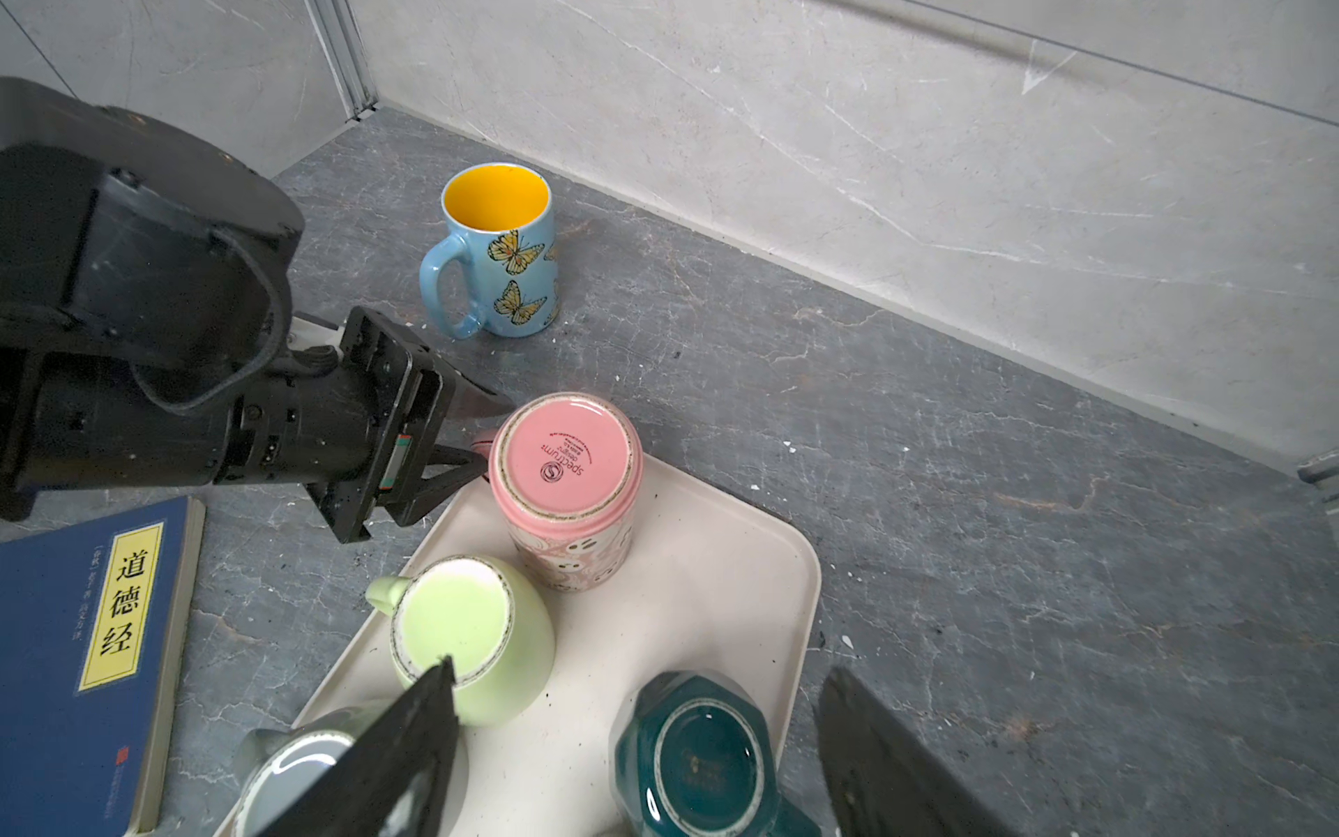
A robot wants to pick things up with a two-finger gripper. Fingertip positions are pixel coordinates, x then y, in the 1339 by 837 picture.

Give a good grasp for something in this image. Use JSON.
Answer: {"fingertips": [[435, 237], [462, 292]]}

